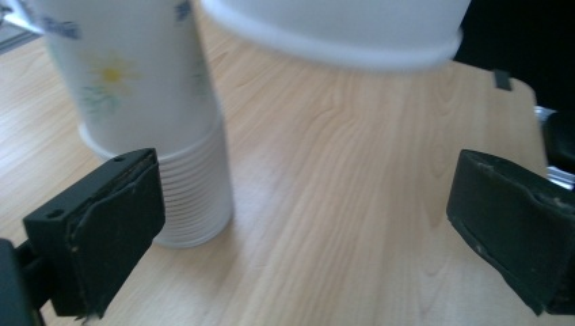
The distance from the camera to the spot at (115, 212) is 6.7 cm.
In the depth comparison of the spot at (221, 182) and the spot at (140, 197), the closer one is the spot at (140, 197).
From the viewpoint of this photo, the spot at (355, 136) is 30.3 cm away.
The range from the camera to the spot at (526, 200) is 6.2 cm.
